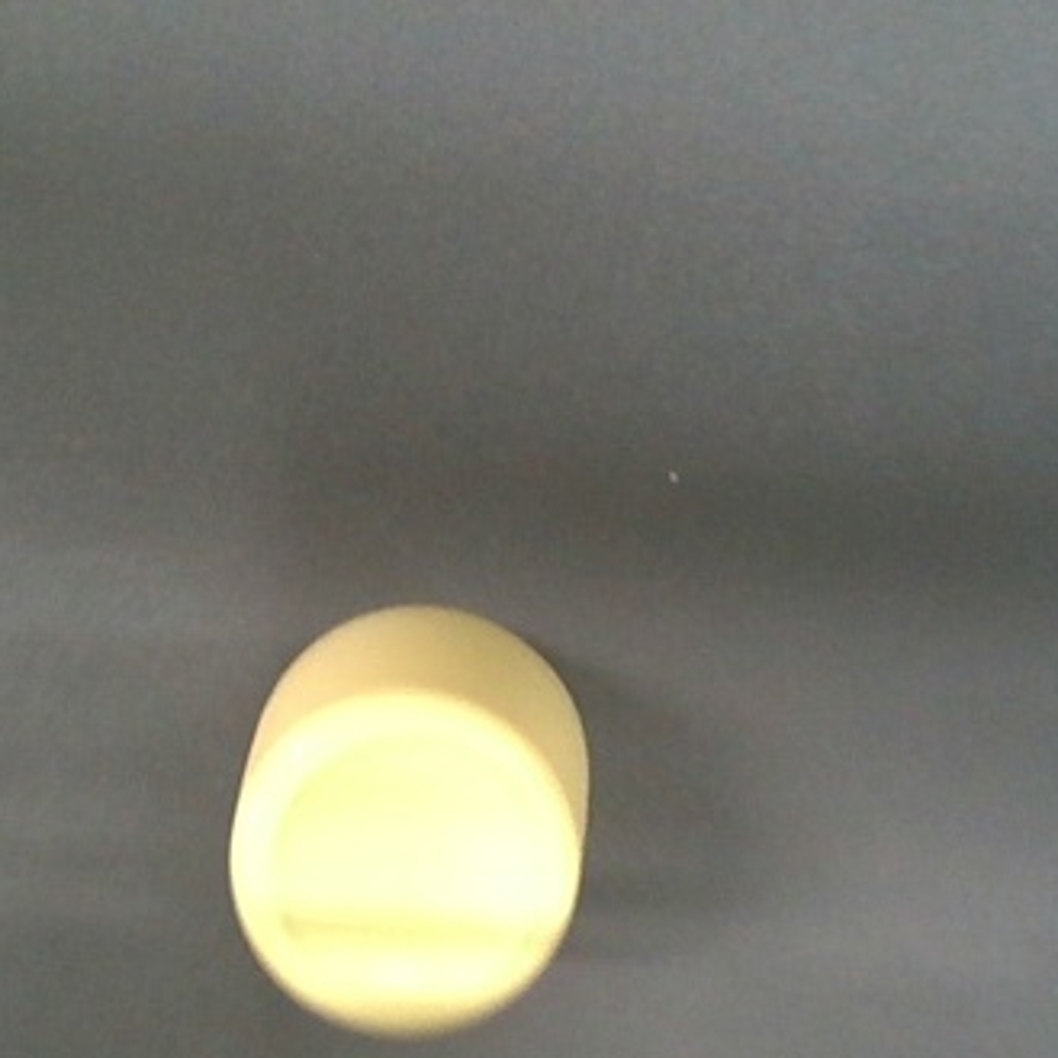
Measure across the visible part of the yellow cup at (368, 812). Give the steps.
Real span ≈ 5.6 cm
Opposite edges: (241, 787), (579, 854)
Span in the image = √((579 − 241)² + (854 − 787)²) = 345 px
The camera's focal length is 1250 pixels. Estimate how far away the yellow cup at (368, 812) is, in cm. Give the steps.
Distance = focal length × real span / span in the image = 1250 × 5.6 / 345 = 20.3 cm
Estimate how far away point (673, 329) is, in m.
0.278
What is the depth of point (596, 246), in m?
0.276
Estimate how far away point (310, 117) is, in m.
0.272
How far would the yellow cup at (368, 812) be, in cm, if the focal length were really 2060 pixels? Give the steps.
Distance = focal length × real span / span in the image = 2060 × 5.6 / 345 = 33.4 cm
